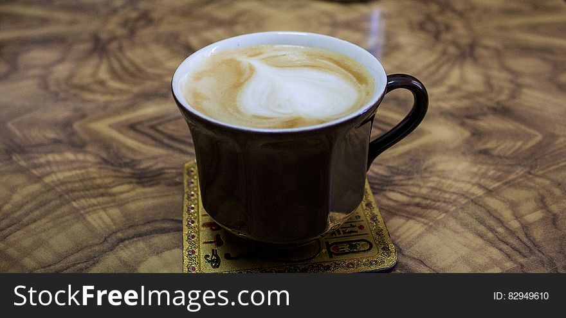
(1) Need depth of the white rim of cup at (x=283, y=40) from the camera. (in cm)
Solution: Seen from the camera, the white rim of cup at (x=283, y=40) lies at a depth of 41.9 centimeters.
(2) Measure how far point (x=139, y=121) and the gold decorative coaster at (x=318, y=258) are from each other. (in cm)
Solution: The 3D distance between point (x=139, y=121) and the gold decorative coaster at (x=318, y=258) comes to 14.8 centimeters.
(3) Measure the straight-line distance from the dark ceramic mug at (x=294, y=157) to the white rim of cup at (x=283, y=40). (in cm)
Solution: The 3D distance between the dark ceramic mug at (x=294, y=157) and the white rim of cup at (x=283, y=40) comes to 8.8 centimeters.
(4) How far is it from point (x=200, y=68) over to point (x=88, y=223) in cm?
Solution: The straight-line distance between point (x=200, y=68) and point (x=88, y=223) is 8.9 centimeters.
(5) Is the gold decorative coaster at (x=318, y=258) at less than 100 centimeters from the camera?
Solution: yes
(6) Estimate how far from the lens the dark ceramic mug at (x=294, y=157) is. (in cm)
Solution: By my estimate, the dark ceramic mug at (x=294, y=157) is 35.0 centimeters from the camera.
